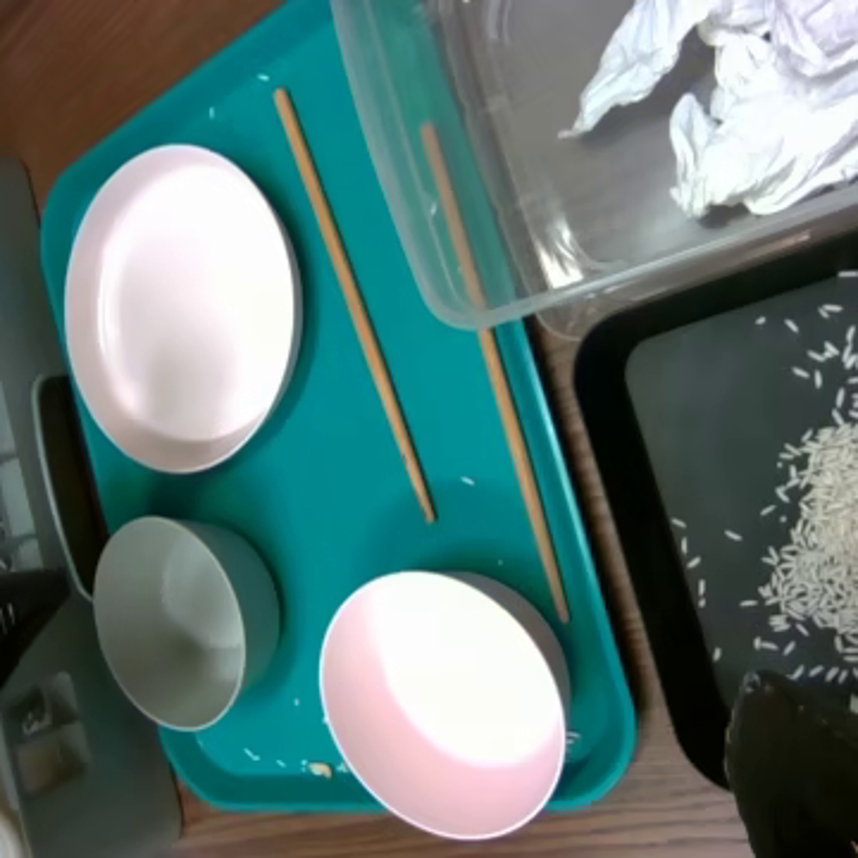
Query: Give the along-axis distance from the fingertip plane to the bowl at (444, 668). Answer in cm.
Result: Approximately 22.2 centimeters.
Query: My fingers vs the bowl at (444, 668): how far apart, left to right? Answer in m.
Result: Close to 0.042 meters right.
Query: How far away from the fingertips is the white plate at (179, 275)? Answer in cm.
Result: Distance is 39.9 centimeters.
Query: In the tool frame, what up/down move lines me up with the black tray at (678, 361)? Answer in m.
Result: The gripper should go 0.037 meters down.
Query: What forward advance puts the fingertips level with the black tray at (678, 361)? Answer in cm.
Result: 22.9 centimeters ahead.
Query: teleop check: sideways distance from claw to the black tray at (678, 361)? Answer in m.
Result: Approximately 0.131 meters right.
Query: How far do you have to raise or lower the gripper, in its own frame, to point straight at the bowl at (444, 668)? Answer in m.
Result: Go 0.193 meters down.
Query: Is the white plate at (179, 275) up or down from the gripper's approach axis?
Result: Go down.
